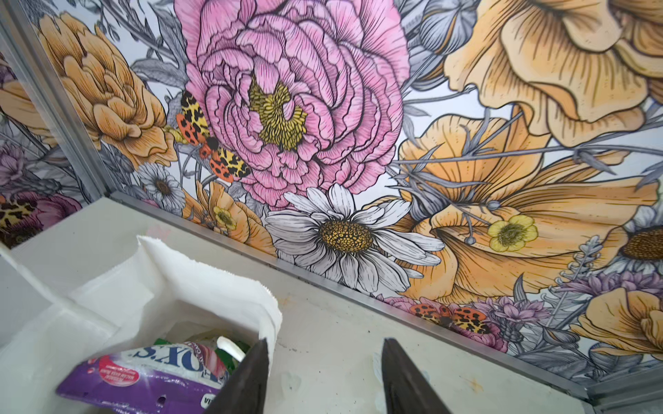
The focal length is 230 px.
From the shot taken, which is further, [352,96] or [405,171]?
[405,171]

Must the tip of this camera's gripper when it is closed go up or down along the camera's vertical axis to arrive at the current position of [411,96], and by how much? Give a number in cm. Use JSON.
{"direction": "up", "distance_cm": 18.9}

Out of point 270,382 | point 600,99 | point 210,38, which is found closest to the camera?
point 600,99

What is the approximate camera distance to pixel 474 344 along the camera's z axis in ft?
1.593

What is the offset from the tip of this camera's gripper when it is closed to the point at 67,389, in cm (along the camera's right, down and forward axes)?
(-18.0, 6.1, 6.8)

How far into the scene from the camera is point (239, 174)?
1.450ft

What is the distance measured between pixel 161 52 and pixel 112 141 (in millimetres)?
284

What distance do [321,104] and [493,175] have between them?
0.792 ft

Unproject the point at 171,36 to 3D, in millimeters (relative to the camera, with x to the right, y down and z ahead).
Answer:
(-220, -247, 333)

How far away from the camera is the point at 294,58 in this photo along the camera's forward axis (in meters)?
0.297

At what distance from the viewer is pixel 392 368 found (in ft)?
0.249

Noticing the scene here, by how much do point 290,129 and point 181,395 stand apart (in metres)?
0.315

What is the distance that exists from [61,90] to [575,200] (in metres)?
0.878

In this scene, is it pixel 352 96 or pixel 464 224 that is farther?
pixel 464 224

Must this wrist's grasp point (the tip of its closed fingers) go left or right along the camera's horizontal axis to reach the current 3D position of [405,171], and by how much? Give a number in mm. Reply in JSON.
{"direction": "right", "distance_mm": 116}

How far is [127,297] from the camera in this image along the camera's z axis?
207 millimetres

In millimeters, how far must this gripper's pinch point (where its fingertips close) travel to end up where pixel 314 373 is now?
352

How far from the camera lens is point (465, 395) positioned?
40.6cm

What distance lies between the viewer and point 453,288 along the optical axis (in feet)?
1.412

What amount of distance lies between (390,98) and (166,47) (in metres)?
0.336

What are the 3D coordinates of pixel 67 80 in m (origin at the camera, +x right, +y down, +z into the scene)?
(-0.496, -0.254, 0.449)

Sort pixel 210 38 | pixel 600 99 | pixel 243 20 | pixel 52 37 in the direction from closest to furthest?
1. pixel 600 99
2. pixel 243 20
3. pixel 210 38
4. pixel 52 37

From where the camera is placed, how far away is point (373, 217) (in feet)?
1.299

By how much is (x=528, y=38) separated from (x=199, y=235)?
24.52 inches

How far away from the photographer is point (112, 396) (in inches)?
6.53

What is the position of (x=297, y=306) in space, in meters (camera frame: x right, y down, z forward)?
(-0.056, 0.162, 0.465)

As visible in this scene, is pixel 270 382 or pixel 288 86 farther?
pixel 270 382
